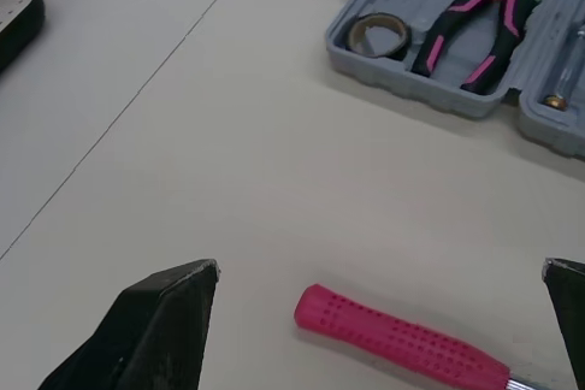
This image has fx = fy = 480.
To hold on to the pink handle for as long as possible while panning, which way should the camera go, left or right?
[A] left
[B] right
[B]
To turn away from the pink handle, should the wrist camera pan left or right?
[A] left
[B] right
[A]
